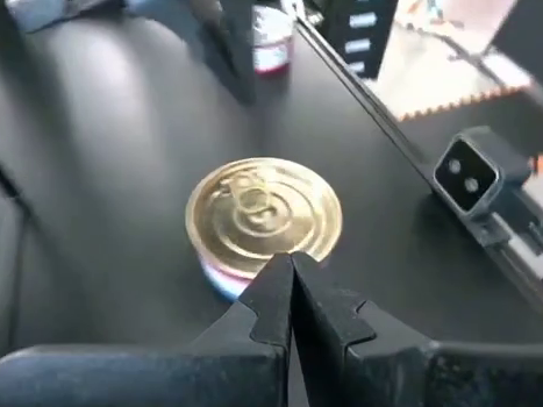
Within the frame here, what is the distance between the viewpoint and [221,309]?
224 millimetres

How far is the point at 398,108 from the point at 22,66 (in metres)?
1.700

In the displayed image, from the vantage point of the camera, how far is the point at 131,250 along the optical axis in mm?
247

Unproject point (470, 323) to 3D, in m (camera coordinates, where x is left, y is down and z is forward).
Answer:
(-0.117, 0.071, 0.225)

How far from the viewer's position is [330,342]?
6.6cm

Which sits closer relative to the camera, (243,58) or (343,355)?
(343,355)

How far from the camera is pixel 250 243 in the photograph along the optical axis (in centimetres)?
19.7

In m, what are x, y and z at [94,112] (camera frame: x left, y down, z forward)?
(0.162, -0.084, 0.339)

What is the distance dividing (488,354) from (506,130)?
1.981 metres

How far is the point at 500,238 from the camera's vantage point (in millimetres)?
255

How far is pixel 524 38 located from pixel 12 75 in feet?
7.618

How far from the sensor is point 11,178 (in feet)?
0.851

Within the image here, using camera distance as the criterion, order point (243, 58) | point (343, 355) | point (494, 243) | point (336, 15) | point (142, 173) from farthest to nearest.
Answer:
point (336, 15) → point (142, 173) → point (494, 243) → point (243, 58) → point (343, 355)

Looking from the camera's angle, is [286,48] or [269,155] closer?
[269,155]

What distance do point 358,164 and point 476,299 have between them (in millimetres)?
128

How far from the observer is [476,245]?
260 mm

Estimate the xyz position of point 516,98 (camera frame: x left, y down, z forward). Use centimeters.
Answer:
(-119.5, -51.3, 186.5)

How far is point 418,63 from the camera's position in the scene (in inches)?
82.37

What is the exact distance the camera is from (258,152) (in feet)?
1.022

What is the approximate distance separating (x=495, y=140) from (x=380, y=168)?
82mm

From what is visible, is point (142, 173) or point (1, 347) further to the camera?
point (142, 173)

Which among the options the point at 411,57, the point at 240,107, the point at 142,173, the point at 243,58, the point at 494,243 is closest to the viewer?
the point at 243,58

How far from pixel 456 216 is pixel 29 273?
292mm
